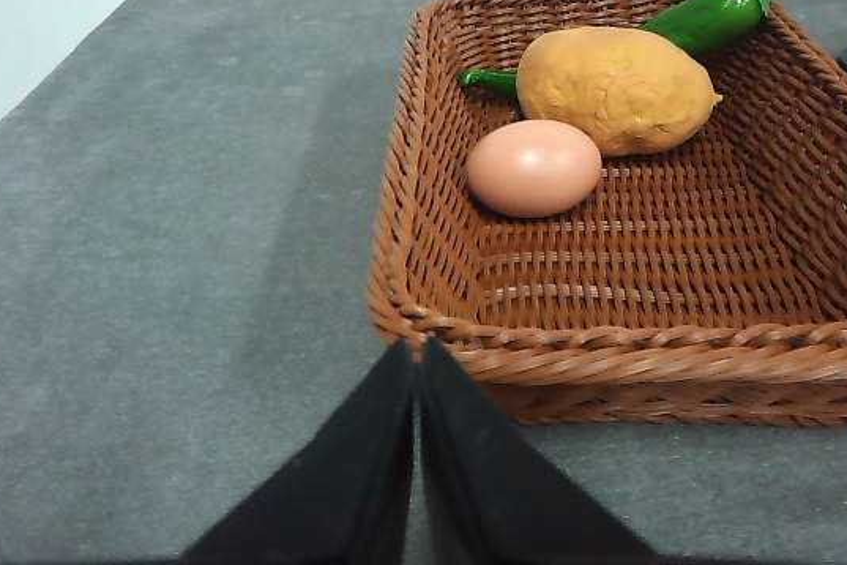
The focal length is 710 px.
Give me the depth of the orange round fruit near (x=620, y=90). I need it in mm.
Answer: 325
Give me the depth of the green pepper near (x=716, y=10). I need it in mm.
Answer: 367
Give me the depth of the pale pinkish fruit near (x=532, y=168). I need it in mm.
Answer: 305
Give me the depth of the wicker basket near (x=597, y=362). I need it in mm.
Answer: 191
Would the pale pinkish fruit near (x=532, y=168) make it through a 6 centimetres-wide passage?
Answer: yes
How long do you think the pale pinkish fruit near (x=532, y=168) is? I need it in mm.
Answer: 60
